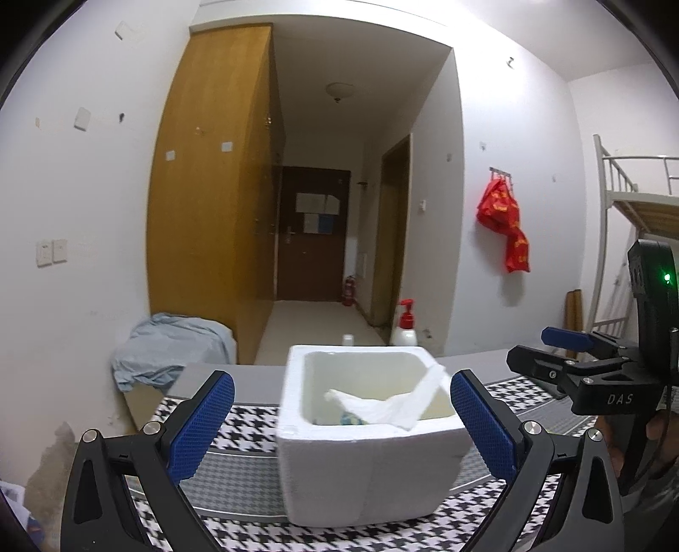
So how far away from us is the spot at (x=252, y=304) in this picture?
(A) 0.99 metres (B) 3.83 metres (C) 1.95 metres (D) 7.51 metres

(C) 1.95 metres

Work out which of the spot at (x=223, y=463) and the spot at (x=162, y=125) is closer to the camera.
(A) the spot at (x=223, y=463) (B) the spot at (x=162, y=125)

(A) the spot at (x=223, y=463)

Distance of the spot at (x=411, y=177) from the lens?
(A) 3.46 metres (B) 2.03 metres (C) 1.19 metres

(B) 2.03 metres

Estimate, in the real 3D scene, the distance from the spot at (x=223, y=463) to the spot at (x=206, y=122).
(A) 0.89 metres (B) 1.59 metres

(B) 1.59 metres

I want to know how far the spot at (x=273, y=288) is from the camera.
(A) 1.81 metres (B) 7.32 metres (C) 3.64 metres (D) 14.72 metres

(C) 3.64 metres

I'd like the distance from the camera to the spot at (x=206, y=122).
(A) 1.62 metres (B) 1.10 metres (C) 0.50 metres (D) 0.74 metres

(B) 1.10 metres

